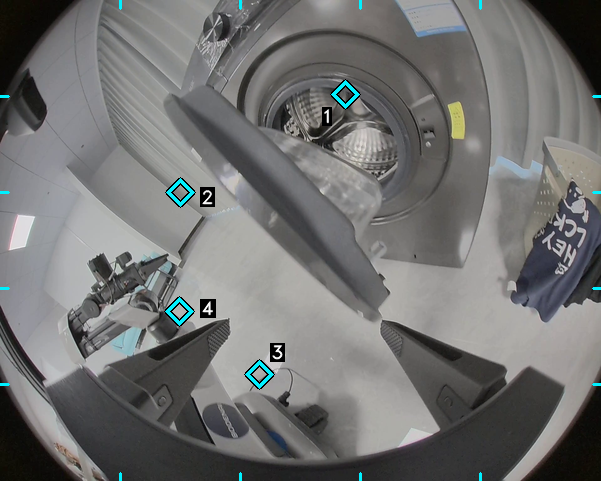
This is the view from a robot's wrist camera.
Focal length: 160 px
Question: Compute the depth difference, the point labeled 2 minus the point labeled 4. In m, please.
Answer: 1.14 metres.

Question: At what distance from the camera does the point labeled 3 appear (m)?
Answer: 0.61 metres.

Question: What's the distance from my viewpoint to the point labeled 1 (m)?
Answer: 0.39 metres.

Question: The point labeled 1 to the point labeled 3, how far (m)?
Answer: 1.14 metres.

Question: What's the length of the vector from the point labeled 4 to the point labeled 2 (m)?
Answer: 2.36 metres.

